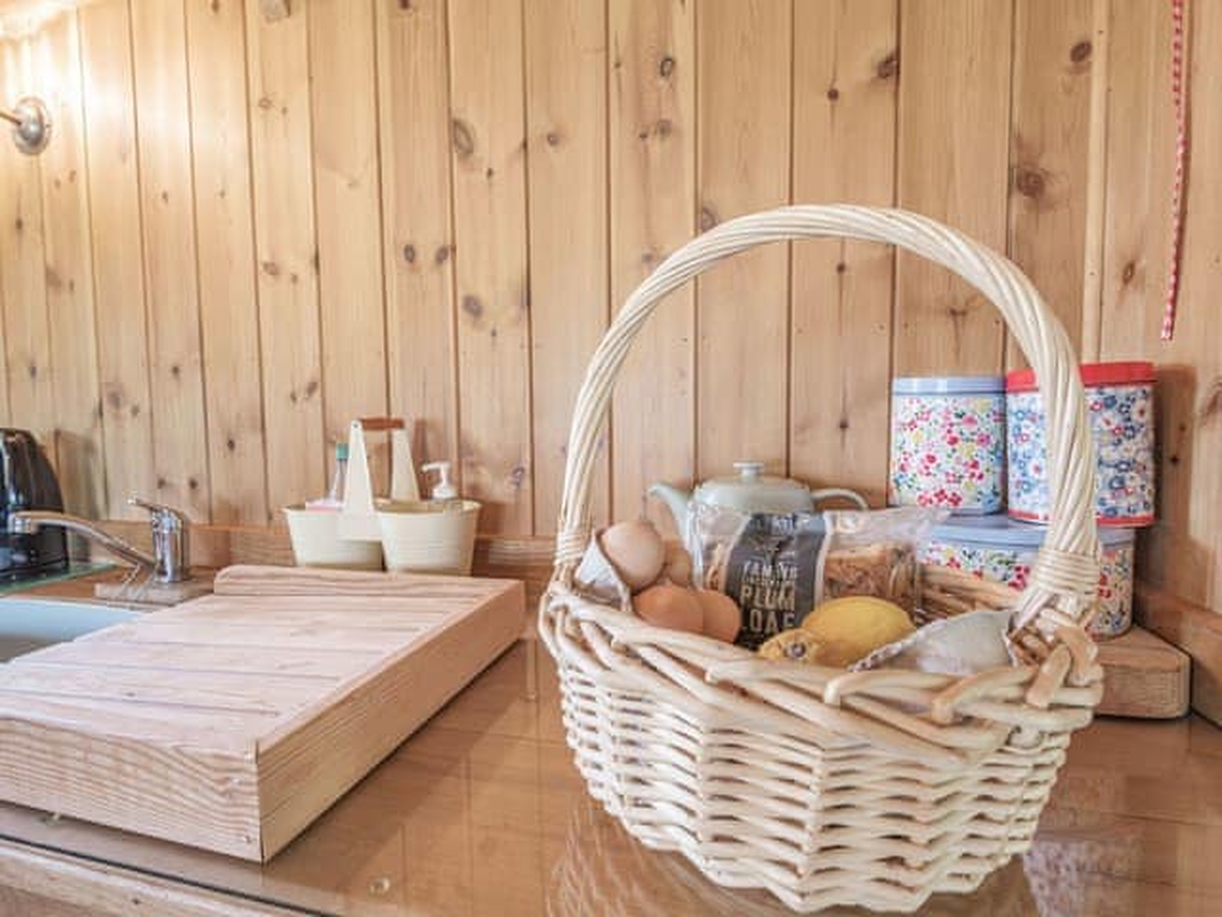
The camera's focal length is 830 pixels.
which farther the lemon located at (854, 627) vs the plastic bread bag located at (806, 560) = the plastic bread bag
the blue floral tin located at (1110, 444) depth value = 74.0 centimeters
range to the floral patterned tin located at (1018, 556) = 74.8 centimeters
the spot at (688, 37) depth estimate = 95.9 centimeters
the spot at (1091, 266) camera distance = 86.4 centimeters
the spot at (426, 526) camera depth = 96.2 centimeters
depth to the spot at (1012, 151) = 88.1 centimeters
